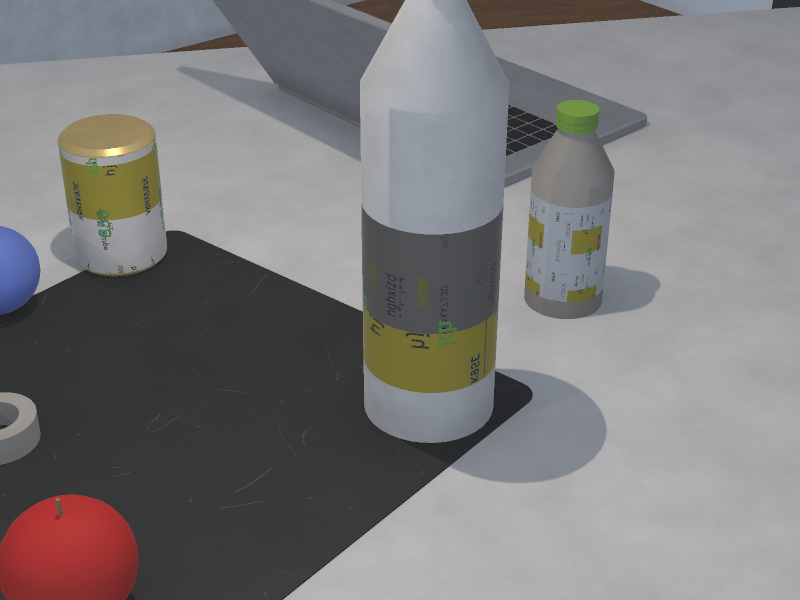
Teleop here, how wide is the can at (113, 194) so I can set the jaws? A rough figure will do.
7 centimeters

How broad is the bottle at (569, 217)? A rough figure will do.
6 centimeters

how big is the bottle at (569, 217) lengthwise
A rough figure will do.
16 centimeters

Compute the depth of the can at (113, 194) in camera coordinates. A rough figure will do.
100 centimeters

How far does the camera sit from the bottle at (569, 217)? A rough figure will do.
94 centimeters

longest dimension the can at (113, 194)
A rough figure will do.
13 centimeters

